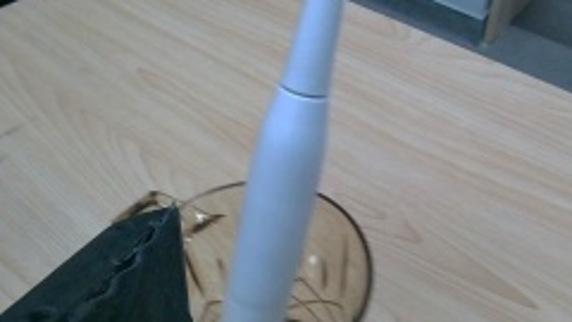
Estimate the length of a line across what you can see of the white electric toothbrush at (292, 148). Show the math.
Physical span ≈ 2.1 cm
Endpoints: (258, 141), (323, 155)
Span in the image = √((323 - 258)² + (155 - 141)²) = 66 px
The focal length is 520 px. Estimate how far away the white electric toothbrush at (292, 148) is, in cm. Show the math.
Distance from the camera = focal length × physical span / span in the image = 520 × 2.1 / 66 = 16.5 cm
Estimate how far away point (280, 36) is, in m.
0.422
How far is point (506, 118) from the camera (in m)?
0.367
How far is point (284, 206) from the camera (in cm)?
16.6
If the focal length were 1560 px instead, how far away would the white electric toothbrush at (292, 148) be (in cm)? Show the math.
Distance from the camera = focal length × physical span / span in the image = 1560 × 2.1 / 66 = 49.6 cm
